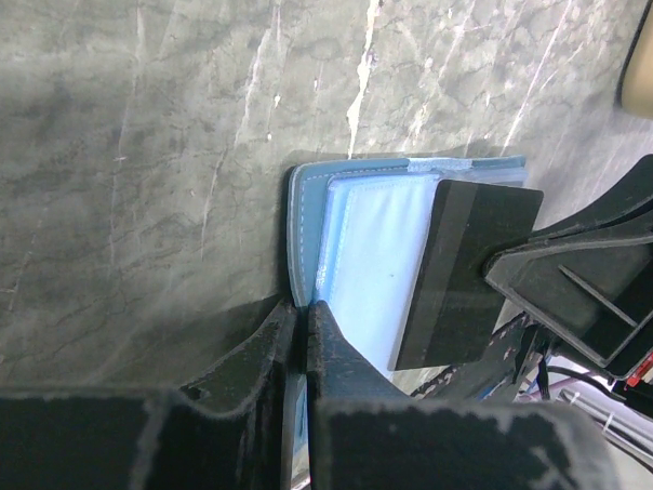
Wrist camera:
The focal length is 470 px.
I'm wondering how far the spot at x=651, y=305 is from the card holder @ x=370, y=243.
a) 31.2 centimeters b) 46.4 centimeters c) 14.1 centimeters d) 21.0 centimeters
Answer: c
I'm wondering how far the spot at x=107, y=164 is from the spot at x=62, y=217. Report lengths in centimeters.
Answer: 1.4 centimeters
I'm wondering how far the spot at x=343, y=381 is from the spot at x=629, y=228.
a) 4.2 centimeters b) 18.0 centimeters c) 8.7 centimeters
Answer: b
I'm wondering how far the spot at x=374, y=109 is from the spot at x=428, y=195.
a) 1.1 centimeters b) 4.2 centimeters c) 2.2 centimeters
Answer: b
